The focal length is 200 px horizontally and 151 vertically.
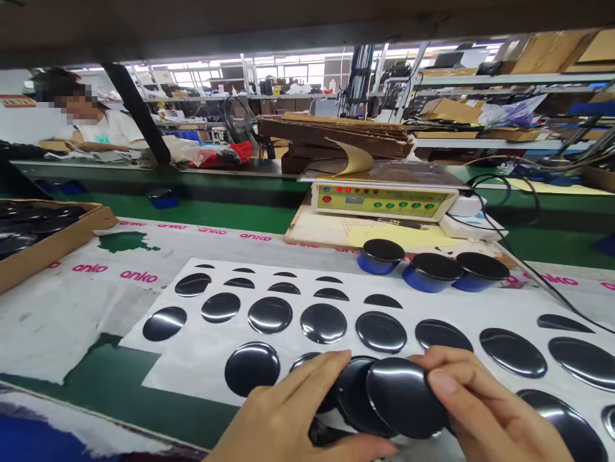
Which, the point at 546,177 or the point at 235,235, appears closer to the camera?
the point at 235,235

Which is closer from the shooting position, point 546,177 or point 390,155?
point 390,155

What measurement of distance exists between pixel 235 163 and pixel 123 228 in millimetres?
546

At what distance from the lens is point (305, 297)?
0.907ft

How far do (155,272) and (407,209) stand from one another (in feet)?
1.578

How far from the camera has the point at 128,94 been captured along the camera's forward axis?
59.3cm

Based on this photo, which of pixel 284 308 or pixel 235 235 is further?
pixel 235 235

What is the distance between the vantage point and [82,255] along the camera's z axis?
349mm

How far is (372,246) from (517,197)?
67.0 cm

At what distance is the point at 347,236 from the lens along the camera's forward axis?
388 mm

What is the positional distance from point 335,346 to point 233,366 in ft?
0.371

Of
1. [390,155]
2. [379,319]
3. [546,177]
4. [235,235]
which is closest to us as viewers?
[379,319]

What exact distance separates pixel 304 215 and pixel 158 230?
31.1 cm

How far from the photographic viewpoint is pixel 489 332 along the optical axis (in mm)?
248

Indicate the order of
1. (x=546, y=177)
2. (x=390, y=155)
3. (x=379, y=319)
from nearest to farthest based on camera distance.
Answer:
(x=379, y=319) < (x=390, y=155) < (x=546, y=177)

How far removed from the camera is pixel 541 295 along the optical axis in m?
0.301

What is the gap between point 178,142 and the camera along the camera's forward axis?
877mm

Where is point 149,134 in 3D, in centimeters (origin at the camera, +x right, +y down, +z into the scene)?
(-57.1, -46.0, 68.1)

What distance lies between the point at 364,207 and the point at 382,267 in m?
0.177

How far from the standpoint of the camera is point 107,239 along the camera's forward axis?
38.3 centimetres

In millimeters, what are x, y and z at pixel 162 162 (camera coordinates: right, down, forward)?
(-589, -365, 767)

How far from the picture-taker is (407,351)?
22.4 cm

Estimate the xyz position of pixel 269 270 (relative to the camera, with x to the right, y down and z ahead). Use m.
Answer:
(-0.061, 0.083, 0.319)
